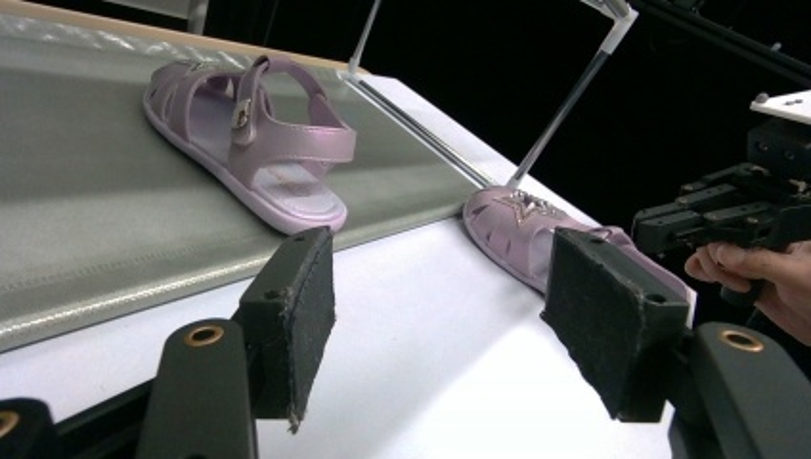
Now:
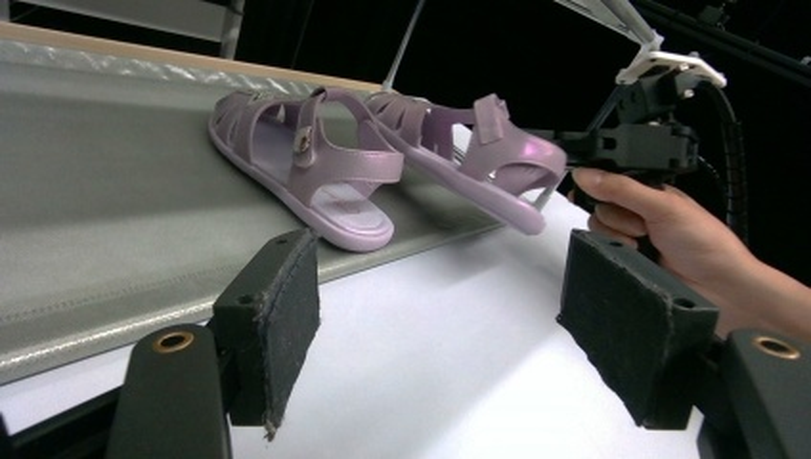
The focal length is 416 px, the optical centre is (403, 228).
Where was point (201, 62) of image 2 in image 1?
[142, 31]
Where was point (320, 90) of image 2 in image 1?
[262, 60]
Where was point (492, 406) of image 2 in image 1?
[448, 405]
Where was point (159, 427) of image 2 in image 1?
on the gripper
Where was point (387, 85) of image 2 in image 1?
[354, 63]
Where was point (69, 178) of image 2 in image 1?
out of view
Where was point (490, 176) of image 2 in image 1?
moved
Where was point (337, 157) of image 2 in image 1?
[278, 133]
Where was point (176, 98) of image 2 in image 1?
[109, 69]
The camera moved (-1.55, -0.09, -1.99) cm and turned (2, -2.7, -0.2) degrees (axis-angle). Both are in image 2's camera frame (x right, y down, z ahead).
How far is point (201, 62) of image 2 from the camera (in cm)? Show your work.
In image 1: (142, 31)
Lens distortion: small
With the camera's turn undone = (142, 31) rotated by (-2, 2.7, 0.2) degrees = (173, 53)
Parallax in x = 173 - 201 = -28 px
Pixels from centre = 173 - 403 = -230 px
Depth = (focal length × move right - pixels from centre × move ahead) / parallax = (416 × (-1.55) - (-230) × (-1.99)) / (-28) = (-644.8 - 457.7) / (-28) = -1102.5 / (-28) = 39.4 cm
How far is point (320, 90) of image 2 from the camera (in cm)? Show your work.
In image 1: (262, 60)
Lens distortion: small
With the camera's turn undone = (262, 60) rotated by (-2, 2.7, 0.2) degrees = (286, 79)
Parallax in x = 286 - 320 = -34 px
Pixels from centre = 286 - 403 = -117 px
Depth = (focal length × move right - pixels from centre × move ahead) / parallax = (416 × (-1.55) - (-117) × (-1.99)) / (-34) = (-644.8 - 232.83) / (-34) = -877.63 / (-34) = 25.8 cm
